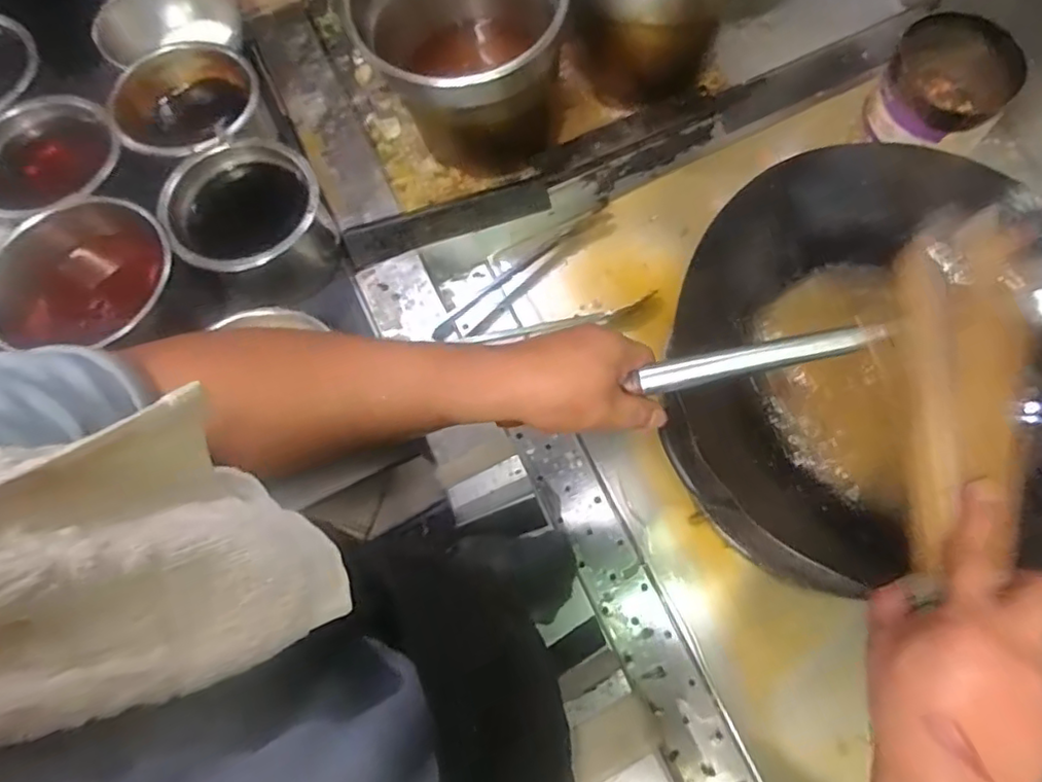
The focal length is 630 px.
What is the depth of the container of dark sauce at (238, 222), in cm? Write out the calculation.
Edge pixels: (160, 222), (336, 223)
Physical span ≈ 19.7 cm
Apparent span = √((336 - 160)² + (223 - 222)²) = 176 px
Distance = focal length × physical span / apparent span = 630 × 19.7 / 176 = 70.5 cm
